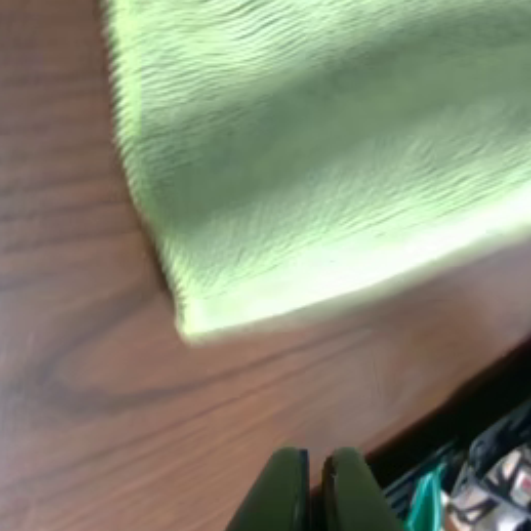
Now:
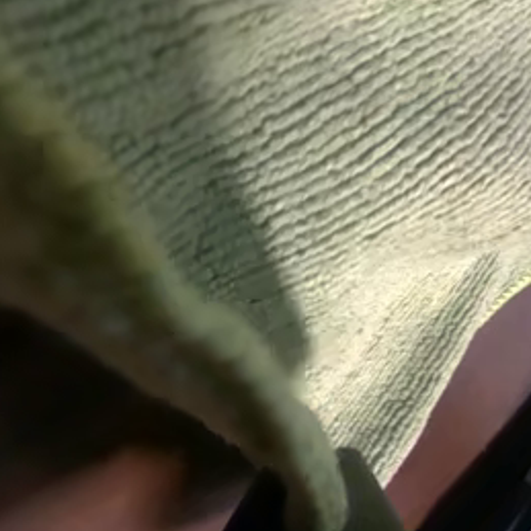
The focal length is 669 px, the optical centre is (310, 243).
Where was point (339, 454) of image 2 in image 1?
on the gripper
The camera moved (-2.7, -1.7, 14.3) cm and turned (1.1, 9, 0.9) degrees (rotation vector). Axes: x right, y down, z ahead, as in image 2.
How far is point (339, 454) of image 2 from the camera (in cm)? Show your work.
Same point in image 1: it moves with the camera, so can't triangulate
Depth ~ 8.8 cm
